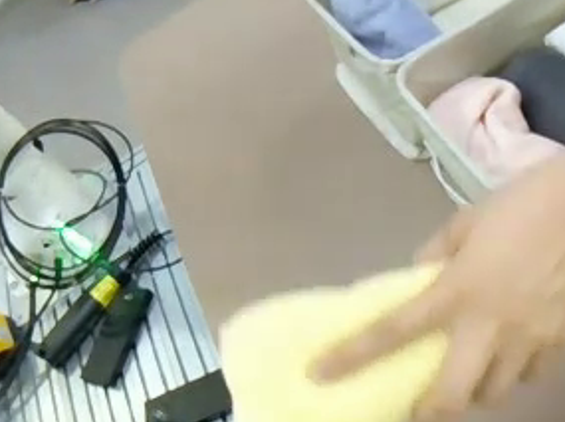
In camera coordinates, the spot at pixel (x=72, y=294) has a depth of 108 cm.
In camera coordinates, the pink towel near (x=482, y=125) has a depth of 61 cm.
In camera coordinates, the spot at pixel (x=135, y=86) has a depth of 109 cm.
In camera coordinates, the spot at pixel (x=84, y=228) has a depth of 111 cm.
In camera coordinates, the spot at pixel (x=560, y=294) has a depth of 35 cm.
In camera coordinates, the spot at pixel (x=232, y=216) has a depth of 82 cm.
